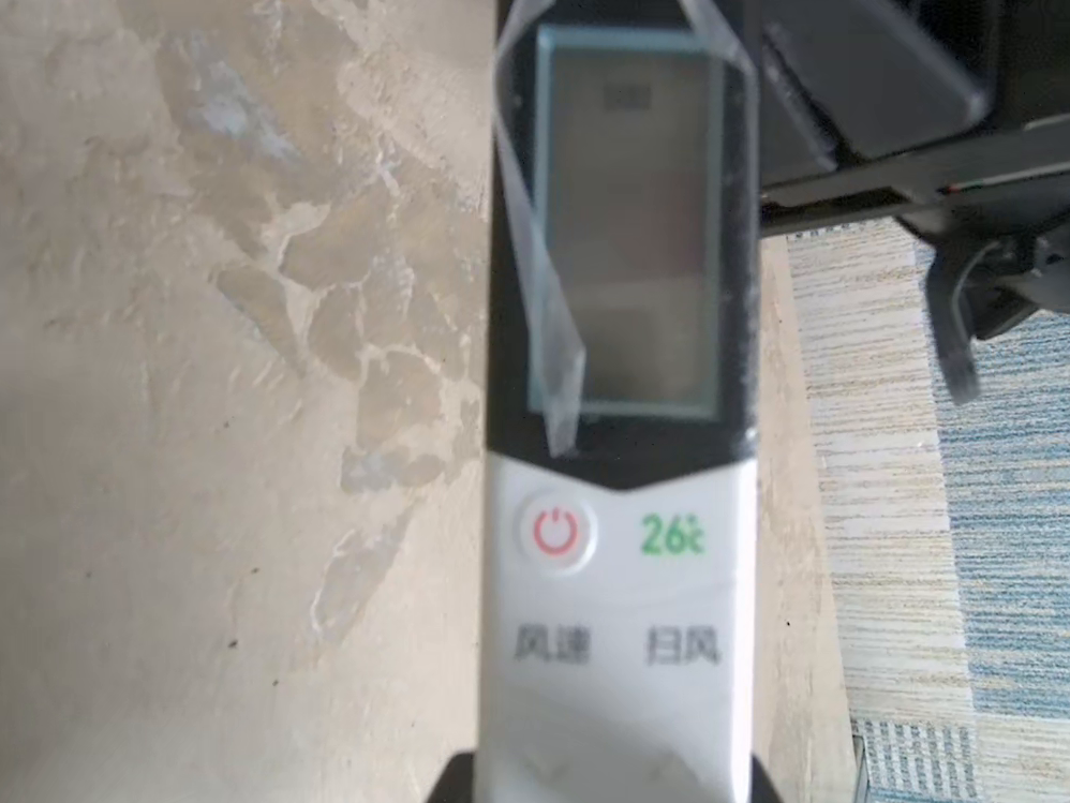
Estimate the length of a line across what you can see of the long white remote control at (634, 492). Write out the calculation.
Actual size ≈ 2.7 cm
Endpoints: (486, 490), (754, 495)
Size in pixels = √((754 − 486)² + (495 − 490)²) = 268 px
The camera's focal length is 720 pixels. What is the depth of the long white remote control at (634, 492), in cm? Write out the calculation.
Distance = focal length × actual size / size in pixels = 720 × 2.7 / 268 = 7.3 cm
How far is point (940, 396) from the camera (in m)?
0.62
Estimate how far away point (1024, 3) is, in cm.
10.7
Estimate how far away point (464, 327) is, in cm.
19.4
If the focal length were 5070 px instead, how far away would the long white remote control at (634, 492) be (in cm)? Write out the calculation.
Distance = focal length × actual size / size in pixels = 5070 × 2.7 / 268 = 51.1 cm
